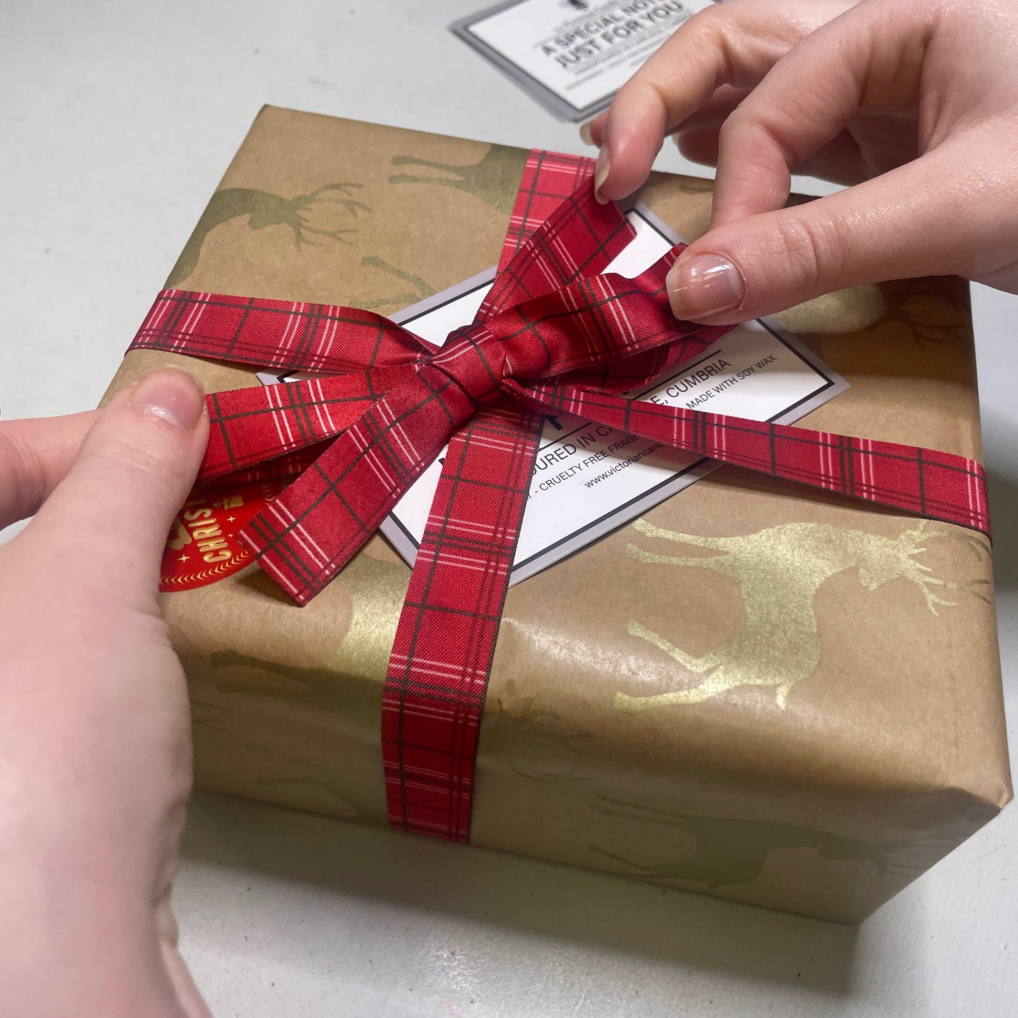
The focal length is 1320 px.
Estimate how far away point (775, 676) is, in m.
0.290
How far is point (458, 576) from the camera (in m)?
0.297
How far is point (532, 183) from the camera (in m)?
0.363
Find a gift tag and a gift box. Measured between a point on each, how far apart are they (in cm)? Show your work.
Gift tag: pixel (601, 453), depth ≈ 31.7 cm
Gift box: pixel (652, 627), depth ≈ 29.5 cm
Difference in the image plane ≈ 4.1 cm
Depth difference = 31.7 − 29.5 = 2.2 cm
Total distance = √(difference in the image plane² + depth difference²) = √(4.1² + 2.2²) = 4.7 cm
